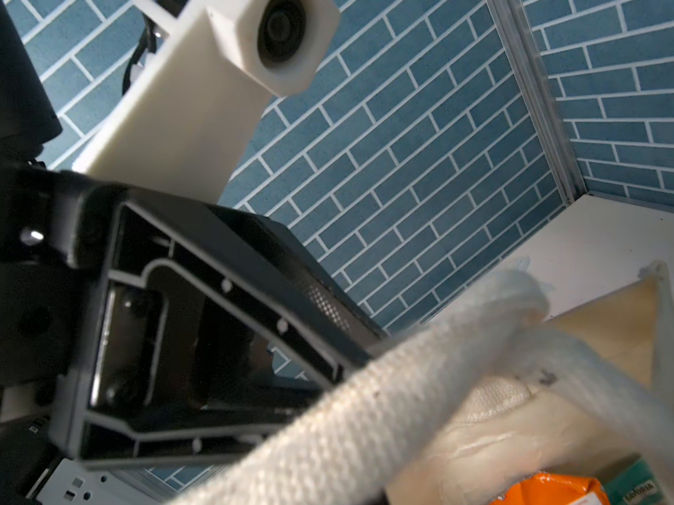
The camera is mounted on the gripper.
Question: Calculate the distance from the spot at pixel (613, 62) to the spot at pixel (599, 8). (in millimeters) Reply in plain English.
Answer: The spot at pixel (613, 62) and the spot at pixel (599, 8) are 74 mm apart.

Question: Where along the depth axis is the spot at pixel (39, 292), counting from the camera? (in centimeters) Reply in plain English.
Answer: The camera is separated from the spot at pixel (39, 292) by 7.1 cm.

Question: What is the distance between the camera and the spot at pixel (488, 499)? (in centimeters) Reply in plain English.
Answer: From the viewpoint of this photo, the spot at pixel (488, 499) is 23.5 cm away.

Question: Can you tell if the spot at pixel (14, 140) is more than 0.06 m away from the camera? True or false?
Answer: true

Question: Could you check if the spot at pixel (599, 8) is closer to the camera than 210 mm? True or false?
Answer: false

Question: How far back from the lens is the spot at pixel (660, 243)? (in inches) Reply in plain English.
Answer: From where the picture was taken, the spot at pixel (660, 243) is about 20.3 in away.

